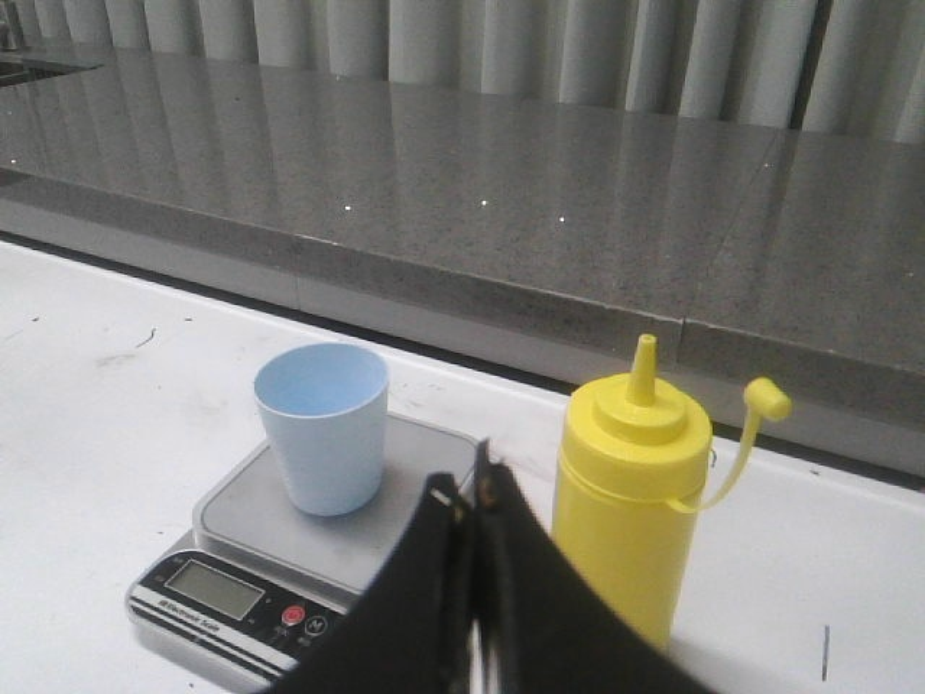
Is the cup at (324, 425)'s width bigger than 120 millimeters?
no
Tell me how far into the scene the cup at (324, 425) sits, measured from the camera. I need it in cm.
37.1 centimeters
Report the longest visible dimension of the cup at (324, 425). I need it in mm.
102 millimeters
